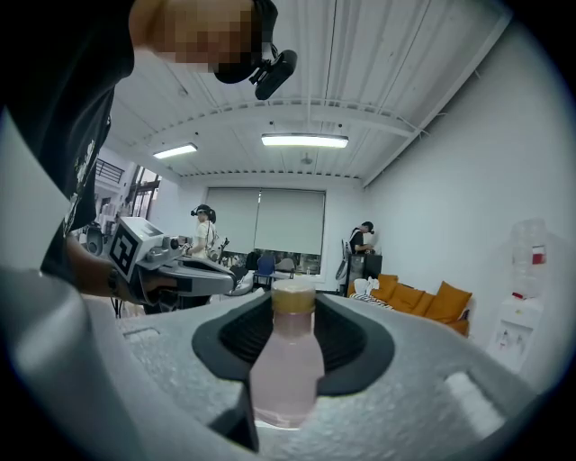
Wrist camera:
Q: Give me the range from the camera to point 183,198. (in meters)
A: ~3.84 m
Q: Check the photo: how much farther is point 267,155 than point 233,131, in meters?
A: ~0.75 m
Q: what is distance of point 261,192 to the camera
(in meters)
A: ~3.87 m
